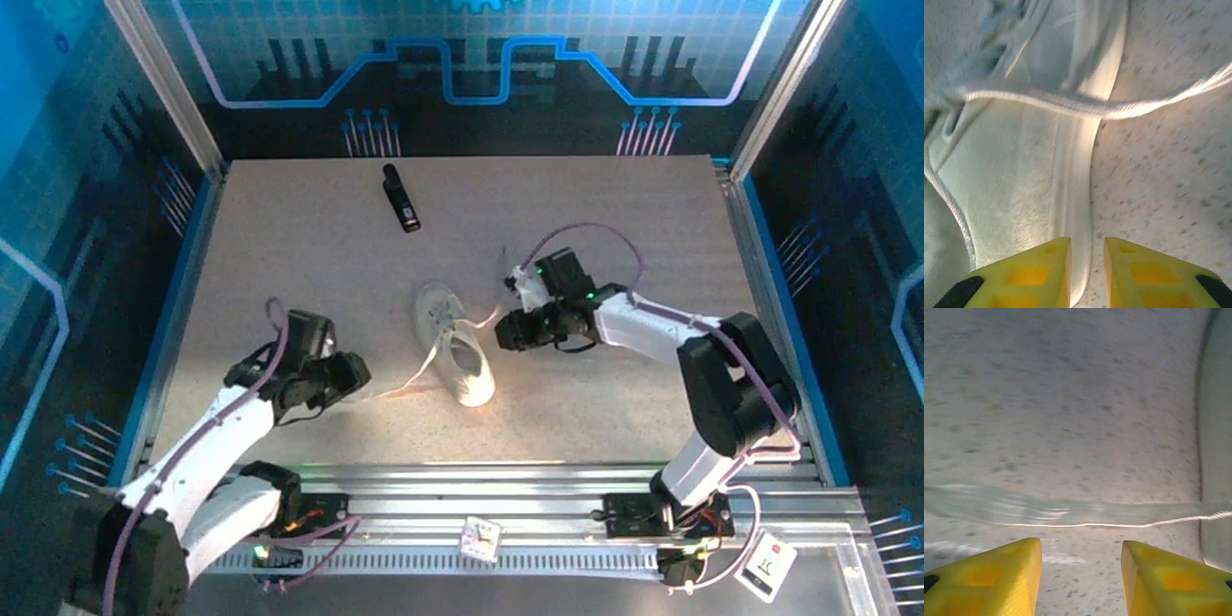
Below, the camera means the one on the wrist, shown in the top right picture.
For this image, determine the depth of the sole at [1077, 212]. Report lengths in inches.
5.7 in
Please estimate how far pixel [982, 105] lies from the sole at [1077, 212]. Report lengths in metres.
0.077 m
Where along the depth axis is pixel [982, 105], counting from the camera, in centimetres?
11.0 cm
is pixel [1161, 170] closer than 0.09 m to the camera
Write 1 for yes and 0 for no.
0
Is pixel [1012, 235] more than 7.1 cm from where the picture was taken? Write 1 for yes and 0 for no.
1
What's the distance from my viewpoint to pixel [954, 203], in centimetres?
10.4 cm
